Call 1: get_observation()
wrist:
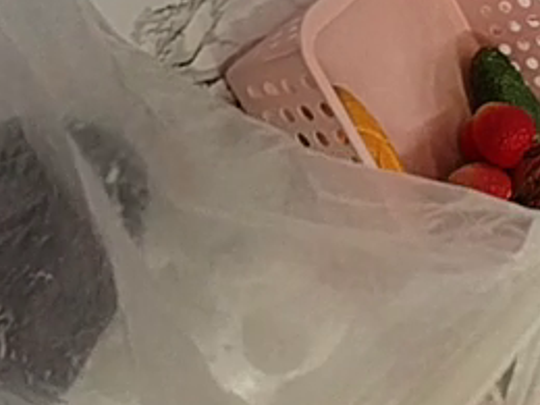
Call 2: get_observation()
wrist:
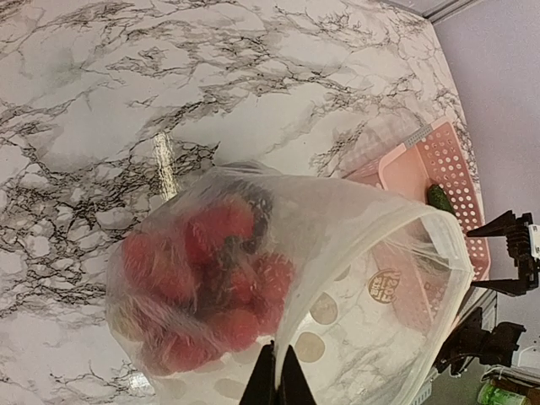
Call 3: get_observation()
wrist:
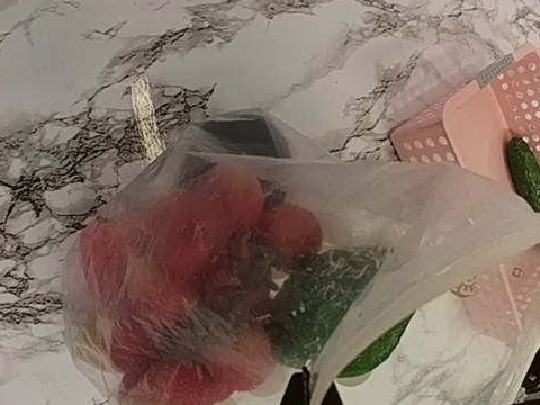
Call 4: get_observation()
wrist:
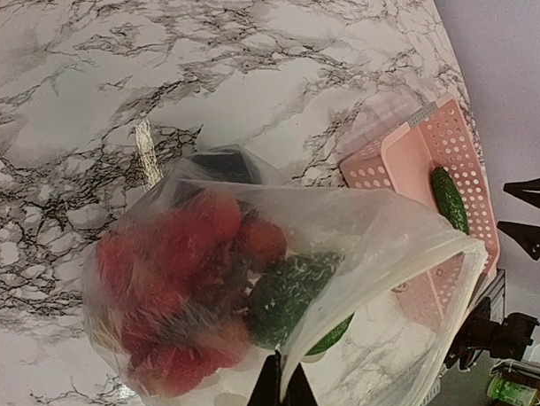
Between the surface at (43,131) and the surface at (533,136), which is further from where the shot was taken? the surface at (533,136)
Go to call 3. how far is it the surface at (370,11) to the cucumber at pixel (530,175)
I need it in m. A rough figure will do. ~0.27 metres
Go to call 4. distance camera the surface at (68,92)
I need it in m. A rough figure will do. ~0.23 metres
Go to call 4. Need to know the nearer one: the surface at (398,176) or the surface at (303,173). the surface at (303,173)
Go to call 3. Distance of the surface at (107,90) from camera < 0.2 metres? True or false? false
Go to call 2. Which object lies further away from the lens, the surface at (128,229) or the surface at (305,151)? the surface at (305,151)
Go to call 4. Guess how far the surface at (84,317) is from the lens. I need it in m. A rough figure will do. ~0.22 metres
